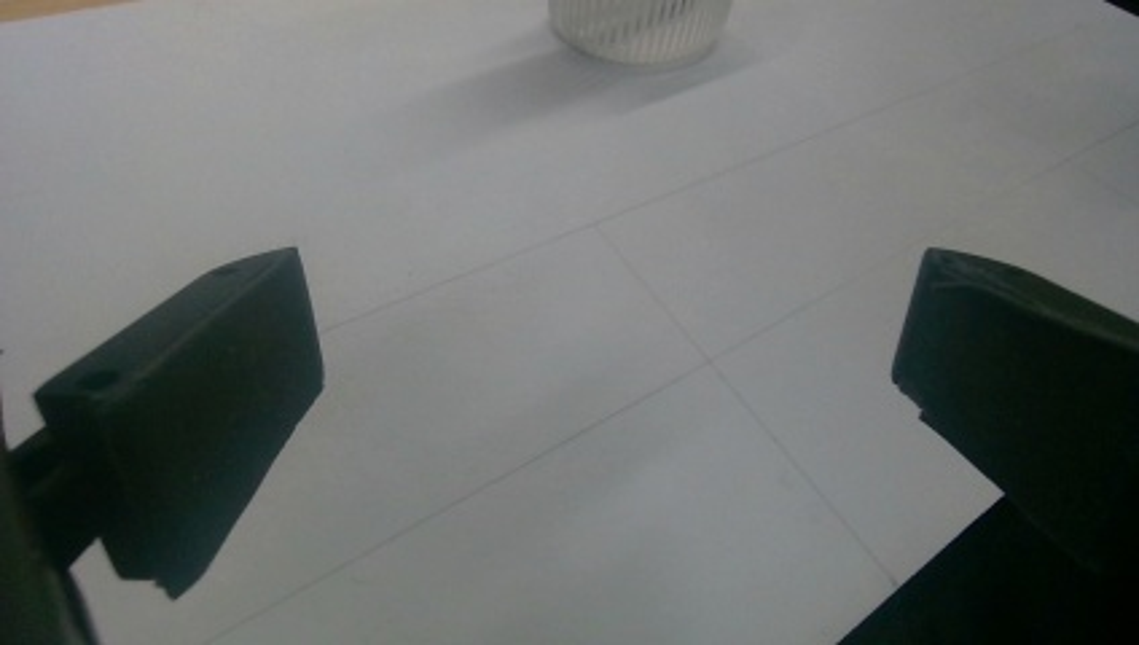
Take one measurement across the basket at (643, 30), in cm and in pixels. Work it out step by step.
True size ≈ 11.0 cm
Edges: (554, 33), (721, 33)
Apparent size = 721 - 554 = 167 px
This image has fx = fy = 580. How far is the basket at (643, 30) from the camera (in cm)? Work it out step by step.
Distance = focal length × true size / apparent size = 580 × 11.0 / 167 = 38.2 cm
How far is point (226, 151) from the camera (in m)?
0.300
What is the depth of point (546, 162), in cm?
32.0
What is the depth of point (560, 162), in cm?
32.1
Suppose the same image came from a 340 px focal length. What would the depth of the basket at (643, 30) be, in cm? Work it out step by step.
Distance = focal length × true size / apparent size = 340 × 11.0 / 167 = 22.4 cm
